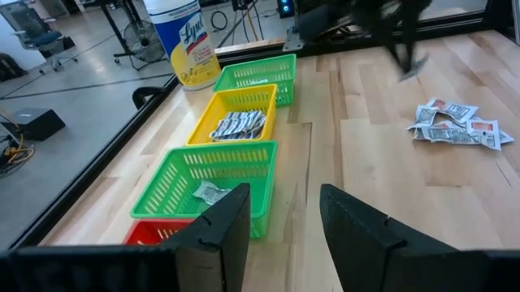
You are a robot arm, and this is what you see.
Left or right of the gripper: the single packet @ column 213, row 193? Pretty sure it's left.
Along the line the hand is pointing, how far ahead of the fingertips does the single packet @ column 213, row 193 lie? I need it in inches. About 8.4 in, forward only.
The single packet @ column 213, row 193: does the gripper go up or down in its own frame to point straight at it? It's down.
